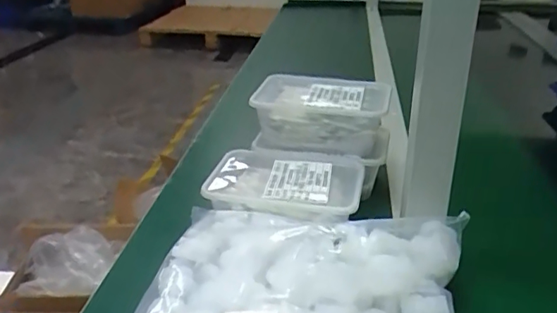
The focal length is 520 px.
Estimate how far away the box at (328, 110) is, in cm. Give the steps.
Opposite edges: (249, 98), (387, 112)
Real size ≈ 18.1 cm
Size in the image = √((387 − 249)² + (112 − 98)²) = 139 px
Depth = focal length × real size ÷ size in the image = 520 × 18.1 ÷ 139 = 67.7 cm
